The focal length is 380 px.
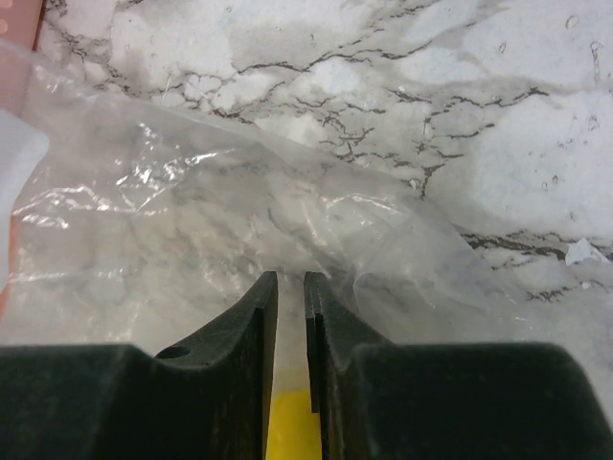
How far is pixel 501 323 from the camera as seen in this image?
0.127m

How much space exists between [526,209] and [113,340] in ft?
0.772

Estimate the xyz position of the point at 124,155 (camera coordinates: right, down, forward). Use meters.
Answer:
(-0.106, -0.044, 0.216)

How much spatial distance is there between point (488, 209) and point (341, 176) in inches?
2.19

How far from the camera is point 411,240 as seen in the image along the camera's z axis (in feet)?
0.458

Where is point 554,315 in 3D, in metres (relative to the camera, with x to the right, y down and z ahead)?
(0.079, 0.027, 0.119)

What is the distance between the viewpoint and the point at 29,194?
0.883 feet

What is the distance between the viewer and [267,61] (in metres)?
0.164

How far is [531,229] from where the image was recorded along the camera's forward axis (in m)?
0.121

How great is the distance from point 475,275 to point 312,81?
9.8cm

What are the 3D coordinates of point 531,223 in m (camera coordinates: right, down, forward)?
(0.072, -0.003, 0.121)

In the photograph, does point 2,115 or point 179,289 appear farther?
point 2,115

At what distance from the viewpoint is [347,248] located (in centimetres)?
15.3

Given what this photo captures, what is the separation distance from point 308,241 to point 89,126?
0.546 ft

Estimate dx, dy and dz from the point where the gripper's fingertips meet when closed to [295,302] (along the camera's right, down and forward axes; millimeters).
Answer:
(1, 13, 17)

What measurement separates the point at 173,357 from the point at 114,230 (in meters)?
0.181

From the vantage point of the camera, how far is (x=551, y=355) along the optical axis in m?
0.034

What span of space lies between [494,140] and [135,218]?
0.609ft

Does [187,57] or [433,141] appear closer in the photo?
[433,141]

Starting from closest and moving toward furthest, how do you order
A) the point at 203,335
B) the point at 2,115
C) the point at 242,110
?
the point at 203,335 < the point at 242,110 < the point at 2,115

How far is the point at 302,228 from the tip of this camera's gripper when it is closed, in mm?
24

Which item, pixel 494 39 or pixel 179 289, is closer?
pixel 494 39

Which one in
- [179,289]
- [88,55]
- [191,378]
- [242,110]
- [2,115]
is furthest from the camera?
[2,115]

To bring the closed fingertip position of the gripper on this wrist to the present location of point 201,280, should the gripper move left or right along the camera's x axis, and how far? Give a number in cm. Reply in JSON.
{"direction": "left", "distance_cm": 4.8}

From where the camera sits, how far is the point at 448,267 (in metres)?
0.134

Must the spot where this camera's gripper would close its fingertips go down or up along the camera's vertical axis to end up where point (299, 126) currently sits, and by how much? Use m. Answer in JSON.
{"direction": "up", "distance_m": 0.062}

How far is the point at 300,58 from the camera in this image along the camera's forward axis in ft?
0.513
